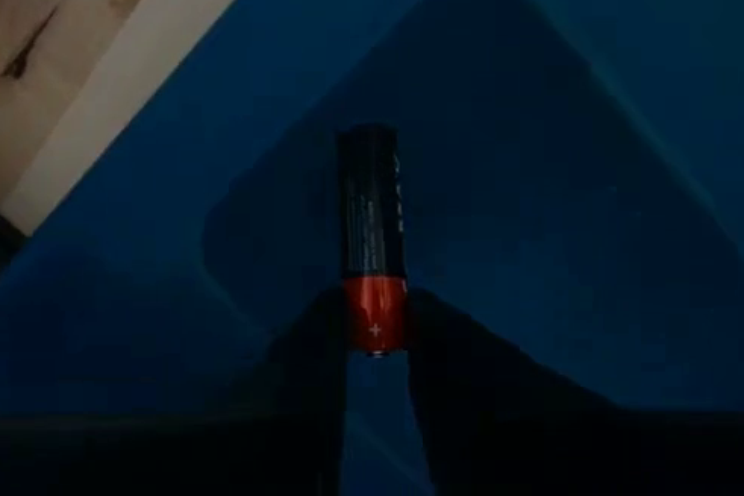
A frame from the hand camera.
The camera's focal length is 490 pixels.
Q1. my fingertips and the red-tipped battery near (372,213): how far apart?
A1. 2.3 cm from the fingertips.

